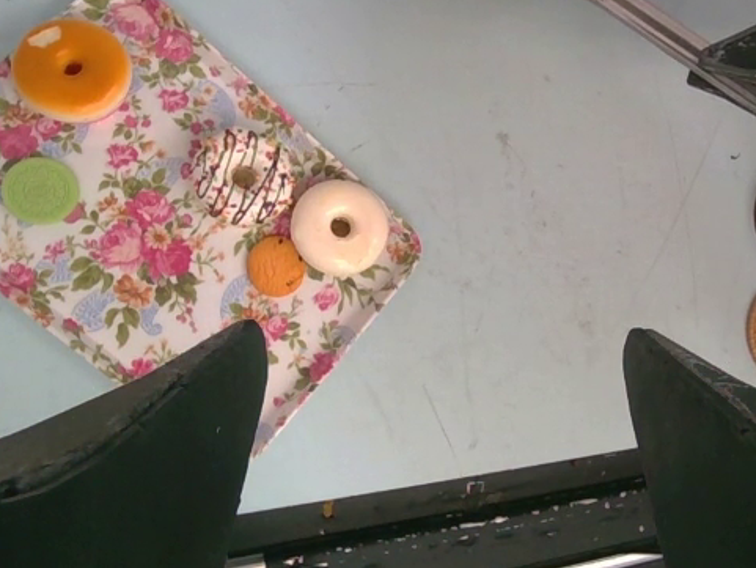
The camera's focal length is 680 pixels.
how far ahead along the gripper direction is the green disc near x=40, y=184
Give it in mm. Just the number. 239
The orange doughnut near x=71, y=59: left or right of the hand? left
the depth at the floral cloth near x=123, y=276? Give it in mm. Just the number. 455
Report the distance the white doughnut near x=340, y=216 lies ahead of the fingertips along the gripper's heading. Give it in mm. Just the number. 250
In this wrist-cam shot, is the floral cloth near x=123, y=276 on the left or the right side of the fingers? left
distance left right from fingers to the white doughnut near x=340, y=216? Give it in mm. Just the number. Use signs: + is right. -74
